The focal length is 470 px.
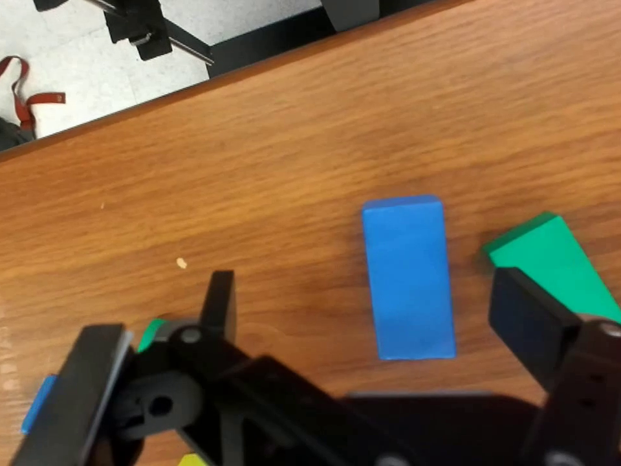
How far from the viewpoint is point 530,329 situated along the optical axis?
0.141 metres

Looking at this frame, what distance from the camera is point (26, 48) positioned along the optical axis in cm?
104.8

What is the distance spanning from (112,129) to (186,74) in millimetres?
840

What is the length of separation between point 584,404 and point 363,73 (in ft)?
0.488

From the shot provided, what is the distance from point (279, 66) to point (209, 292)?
112 millimetres

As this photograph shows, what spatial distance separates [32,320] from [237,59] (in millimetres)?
737

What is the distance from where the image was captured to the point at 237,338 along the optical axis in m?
0.229

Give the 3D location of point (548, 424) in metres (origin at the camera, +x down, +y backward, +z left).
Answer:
(0.031, -0.079, -0.039)

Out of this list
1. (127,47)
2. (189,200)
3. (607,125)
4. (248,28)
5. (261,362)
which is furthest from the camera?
(127,47)

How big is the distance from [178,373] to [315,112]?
0.132 m

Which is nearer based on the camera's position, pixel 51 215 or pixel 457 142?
pixel 457 142

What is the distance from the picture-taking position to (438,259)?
16.9cm

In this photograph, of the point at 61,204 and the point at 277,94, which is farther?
the point at 61,204

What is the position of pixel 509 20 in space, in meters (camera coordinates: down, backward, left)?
(-0.081, -0.186, -0.076)

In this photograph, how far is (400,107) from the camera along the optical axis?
0.648 feet

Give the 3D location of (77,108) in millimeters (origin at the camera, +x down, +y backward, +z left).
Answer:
(-283, -1053, 530)

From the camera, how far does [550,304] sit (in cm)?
13.5

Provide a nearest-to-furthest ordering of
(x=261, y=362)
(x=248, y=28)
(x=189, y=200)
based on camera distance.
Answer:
(x=261, y=362), (x=189, y=200), (x=248, y=28)

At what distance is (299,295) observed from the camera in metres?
0.220

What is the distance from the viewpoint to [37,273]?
0.241 m

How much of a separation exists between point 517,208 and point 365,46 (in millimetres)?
90

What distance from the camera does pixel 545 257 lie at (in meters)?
0.181

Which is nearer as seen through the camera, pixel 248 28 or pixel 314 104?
pixel 314 104
